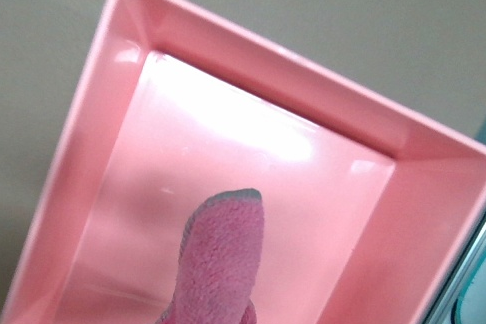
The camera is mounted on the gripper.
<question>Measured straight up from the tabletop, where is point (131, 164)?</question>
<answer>0.0 cm.</answer>
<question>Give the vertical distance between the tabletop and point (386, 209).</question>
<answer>1.6 cm.</answer>
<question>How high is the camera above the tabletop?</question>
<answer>32.2 cm.</answer>
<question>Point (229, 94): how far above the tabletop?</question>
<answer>0.0 cm.</answer>
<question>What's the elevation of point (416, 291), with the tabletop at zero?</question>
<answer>9.0 cm.</answer>
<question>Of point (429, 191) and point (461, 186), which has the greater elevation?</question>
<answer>Point (461, 186).</answer>
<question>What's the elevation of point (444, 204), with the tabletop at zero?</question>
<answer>7.5 cm.</answer>
